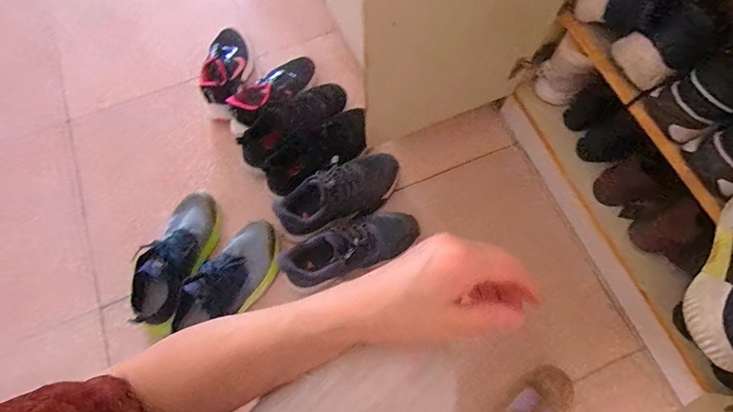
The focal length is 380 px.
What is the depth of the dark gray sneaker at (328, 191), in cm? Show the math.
Edge pixels: (275, 215), (399, 169)
Real span across the line of sight ~ 28.3 cm
Span in the image = sqrt((399 - 275)**2 + (215 - 169)**2) = 132 px
Depth = focal length * real span / span in the image = 380 * 28.3 / 132 = 81.5 cm
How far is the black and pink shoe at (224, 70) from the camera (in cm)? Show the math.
Edge pixels: (235, 28), (208, 103)
Real span across the line of sight ~ 19.4 cm
Span in the image = sqrt((235 - 208)**2 + (103 - 28)**2) = 80 px
Depth = focal length * real span / span in the image = 380 * 19.4 / 80 = 92.1 cm
